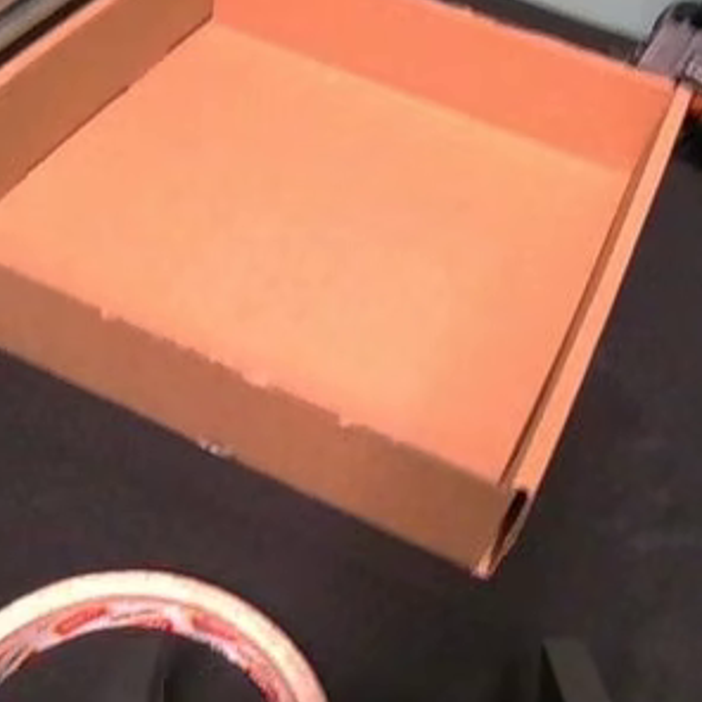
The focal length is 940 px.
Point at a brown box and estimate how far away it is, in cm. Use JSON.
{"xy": [295, 207], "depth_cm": 32.5}
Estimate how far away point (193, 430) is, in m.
0.254
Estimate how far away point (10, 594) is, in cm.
22.3
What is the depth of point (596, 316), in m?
0.255
